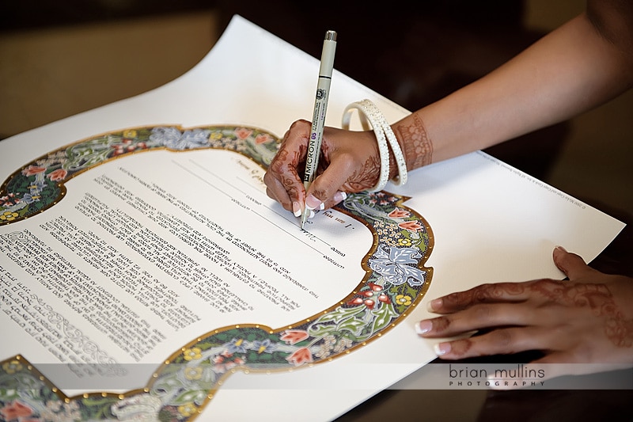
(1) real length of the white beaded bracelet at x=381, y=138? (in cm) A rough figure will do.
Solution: It measures roughly 7 cm.
